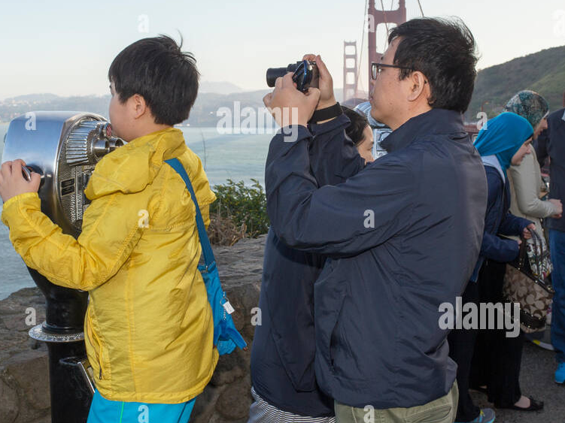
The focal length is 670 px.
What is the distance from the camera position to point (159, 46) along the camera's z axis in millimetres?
1622

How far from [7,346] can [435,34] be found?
67.5 inches

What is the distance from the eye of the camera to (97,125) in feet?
5.69

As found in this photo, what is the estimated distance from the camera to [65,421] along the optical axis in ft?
5.75

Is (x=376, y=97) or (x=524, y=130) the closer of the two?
(x=376, y=97)

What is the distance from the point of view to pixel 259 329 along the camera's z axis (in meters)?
1.92

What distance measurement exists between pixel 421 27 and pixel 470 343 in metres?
2.04

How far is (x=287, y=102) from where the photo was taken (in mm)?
1562

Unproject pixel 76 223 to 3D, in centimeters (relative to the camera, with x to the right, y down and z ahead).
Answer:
(-52, 3, 167)

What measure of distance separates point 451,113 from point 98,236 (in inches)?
33.4

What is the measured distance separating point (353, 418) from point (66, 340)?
737 millimetres

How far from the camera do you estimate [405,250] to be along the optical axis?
1.47 meters

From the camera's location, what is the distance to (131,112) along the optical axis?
5.30ft

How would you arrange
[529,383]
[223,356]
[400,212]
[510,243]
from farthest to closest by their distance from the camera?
[529,383], [510,243], [223,356], [400,212]

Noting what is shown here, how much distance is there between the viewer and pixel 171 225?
160 centimetres

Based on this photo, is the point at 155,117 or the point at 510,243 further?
the point at 510,243

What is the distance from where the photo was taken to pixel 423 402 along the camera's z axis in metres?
1.54

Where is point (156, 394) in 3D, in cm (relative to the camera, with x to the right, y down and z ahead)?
(-30, 43, 160)

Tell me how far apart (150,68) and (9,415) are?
3.76ft

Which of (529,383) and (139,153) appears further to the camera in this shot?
(529,383)

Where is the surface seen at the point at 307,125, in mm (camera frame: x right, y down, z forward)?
(59, -204, 1585)

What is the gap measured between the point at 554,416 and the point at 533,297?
63cm

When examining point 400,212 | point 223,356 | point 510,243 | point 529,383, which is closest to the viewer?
point 400,212
